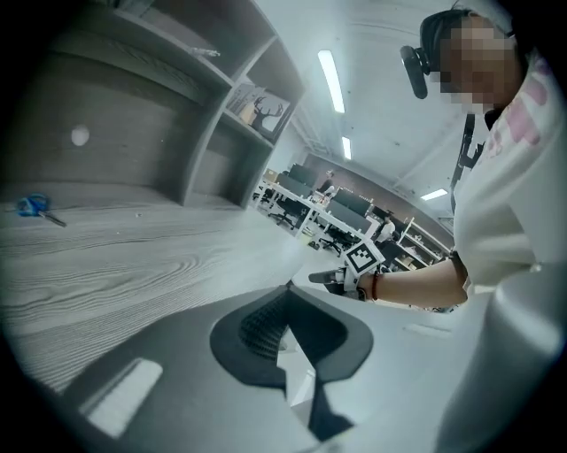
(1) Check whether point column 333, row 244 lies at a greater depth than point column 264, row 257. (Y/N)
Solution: Y
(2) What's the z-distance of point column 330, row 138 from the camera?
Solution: 3.66 m
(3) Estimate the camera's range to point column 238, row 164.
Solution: 0.53 m
